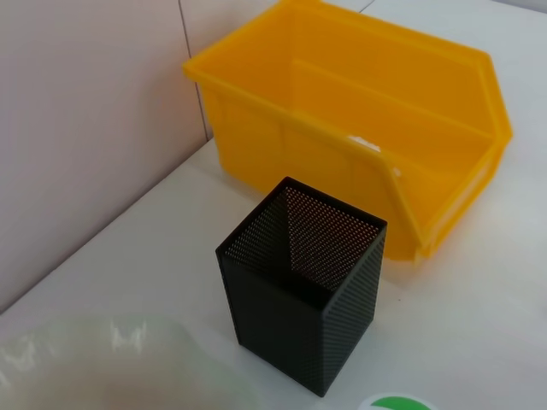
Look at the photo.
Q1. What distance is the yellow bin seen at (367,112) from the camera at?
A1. I'd say 47.3 centimetres.

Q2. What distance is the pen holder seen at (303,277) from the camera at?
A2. Roughly 39.5 centimetres.

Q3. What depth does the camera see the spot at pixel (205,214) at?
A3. It's 45.9 centimetres away.

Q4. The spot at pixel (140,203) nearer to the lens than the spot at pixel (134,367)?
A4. Nope.

